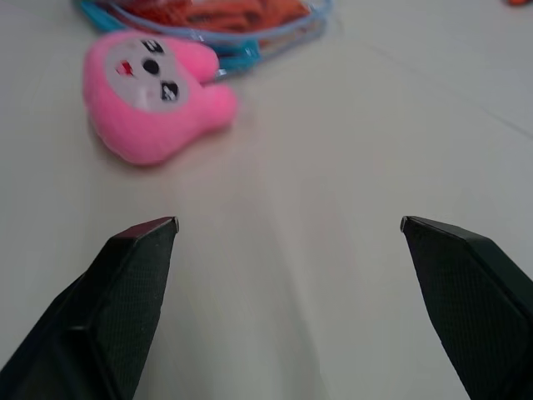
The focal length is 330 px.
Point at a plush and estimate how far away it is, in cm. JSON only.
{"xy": [151, 103], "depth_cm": 20.3}
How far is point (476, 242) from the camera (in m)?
0.073
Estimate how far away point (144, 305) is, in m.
0.075
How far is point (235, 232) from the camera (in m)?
0.208
